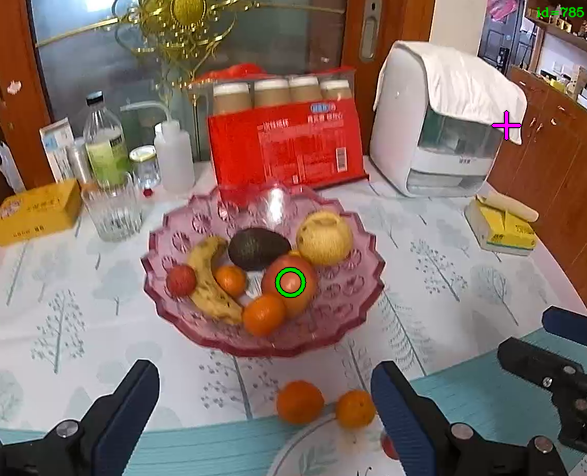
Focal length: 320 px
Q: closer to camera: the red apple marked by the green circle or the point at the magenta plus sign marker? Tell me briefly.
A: It looks like the red apple marked by the green circle is nearer.
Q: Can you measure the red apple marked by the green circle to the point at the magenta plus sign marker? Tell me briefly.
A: About 522 mm.
